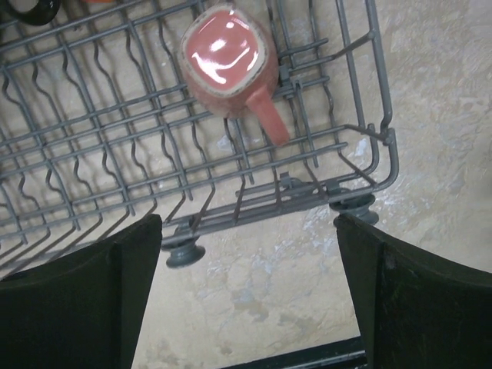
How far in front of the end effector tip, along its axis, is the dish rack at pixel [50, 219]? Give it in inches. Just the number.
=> 3.3
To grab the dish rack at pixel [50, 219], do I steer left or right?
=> left
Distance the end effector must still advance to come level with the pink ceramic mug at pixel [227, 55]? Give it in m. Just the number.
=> 0.072
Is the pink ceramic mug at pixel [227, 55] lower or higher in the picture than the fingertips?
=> higher
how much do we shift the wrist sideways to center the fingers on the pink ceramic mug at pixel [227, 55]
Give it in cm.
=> left 1.1
